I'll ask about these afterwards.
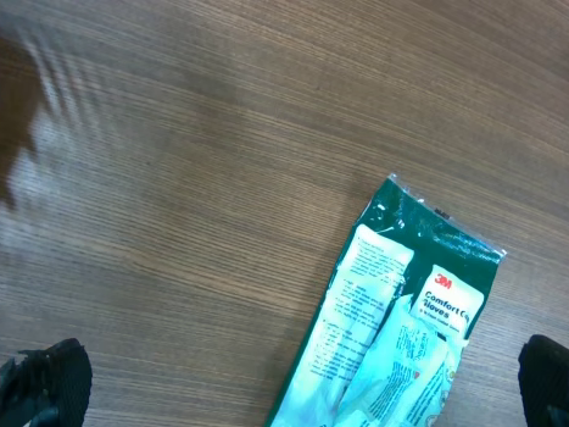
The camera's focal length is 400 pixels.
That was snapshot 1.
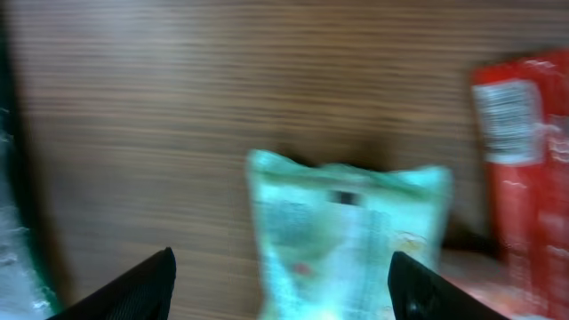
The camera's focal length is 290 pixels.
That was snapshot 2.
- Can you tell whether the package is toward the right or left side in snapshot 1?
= right
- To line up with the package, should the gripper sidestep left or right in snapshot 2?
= right
